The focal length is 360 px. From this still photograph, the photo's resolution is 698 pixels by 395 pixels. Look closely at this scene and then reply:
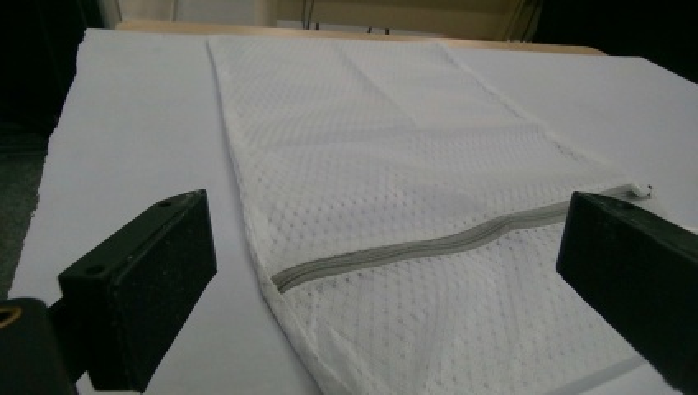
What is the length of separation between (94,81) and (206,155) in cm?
14.5

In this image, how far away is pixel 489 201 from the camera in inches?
10.33

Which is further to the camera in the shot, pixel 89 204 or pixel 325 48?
pixel 325 48

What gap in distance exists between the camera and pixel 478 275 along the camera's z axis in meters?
0.213

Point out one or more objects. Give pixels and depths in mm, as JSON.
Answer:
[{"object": "bag", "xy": [387, 148], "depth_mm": 293}]

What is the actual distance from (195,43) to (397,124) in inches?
9.57

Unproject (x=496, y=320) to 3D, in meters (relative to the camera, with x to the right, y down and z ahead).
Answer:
(0.079, 0.066, 0.192)

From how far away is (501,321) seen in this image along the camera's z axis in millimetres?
192

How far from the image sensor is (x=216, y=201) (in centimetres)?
22.4

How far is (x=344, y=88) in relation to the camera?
14.18 inches

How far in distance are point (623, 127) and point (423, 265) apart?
1.122 feet

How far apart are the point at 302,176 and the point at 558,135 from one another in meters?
0.268

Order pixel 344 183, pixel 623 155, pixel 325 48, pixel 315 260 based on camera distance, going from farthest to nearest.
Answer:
pixel 325 48
pixel 623 155
pixel 344 183
pixel 315 260

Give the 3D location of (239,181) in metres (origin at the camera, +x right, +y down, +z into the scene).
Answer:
(-0.073, -0.011, 0.238)

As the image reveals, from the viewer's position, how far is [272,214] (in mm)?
223

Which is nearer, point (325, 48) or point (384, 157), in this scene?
point (384, 157)

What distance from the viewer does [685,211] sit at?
0.296m

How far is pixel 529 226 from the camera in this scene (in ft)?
0.822
